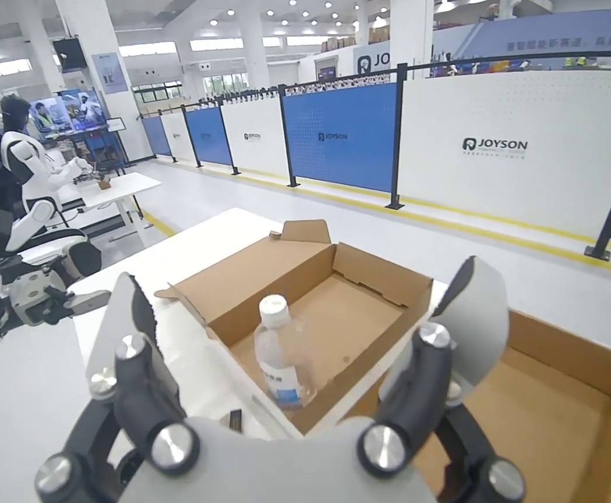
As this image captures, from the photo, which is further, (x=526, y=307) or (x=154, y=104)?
(x=154, y=104)

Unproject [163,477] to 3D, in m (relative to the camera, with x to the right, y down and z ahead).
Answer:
(-0.028, 0.044, 0.049)

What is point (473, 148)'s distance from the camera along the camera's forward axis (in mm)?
2092

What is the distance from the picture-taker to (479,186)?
2194 millimetres

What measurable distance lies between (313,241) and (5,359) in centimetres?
217.5

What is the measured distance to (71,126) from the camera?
199.13 inches

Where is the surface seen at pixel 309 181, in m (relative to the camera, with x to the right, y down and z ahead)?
(0.061, -0.924, 3.734)

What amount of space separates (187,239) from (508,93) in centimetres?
211.4

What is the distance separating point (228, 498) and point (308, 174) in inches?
142.29

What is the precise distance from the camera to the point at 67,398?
123.5cm

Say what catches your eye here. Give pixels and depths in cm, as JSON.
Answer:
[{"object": "bottle", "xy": [276, 352], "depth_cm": 30.5}]

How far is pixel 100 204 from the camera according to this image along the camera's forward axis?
205.3 centimetres

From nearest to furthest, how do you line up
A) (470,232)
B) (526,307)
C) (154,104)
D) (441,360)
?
(441,360) < (526,307) < (470,232) < (154,104)

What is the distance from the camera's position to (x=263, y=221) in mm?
908

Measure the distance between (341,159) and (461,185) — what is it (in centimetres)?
120.7

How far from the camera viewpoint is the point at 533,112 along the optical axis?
1742 millimetres

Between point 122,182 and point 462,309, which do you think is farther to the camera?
point 122,182

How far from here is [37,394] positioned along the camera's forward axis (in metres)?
1.263
